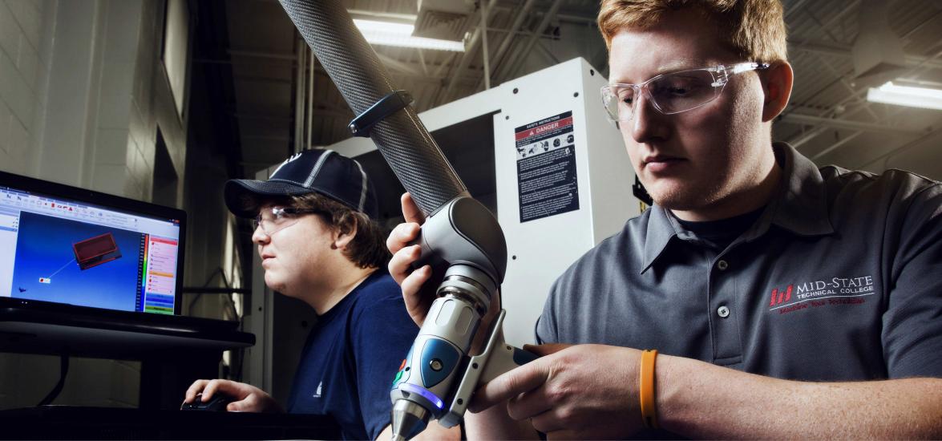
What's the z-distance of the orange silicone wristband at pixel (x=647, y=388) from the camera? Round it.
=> 70 cm from the camera.
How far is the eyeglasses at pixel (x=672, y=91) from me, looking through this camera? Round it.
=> About 88 cm from the camera.
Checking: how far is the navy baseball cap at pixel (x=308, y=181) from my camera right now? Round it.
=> Roughly 137 cm.
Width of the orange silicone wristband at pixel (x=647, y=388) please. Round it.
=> Looks like 1 cm.
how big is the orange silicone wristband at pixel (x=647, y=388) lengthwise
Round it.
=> 6 cm.
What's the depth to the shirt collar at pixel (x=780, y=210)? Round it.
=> Roughly 90 cm.
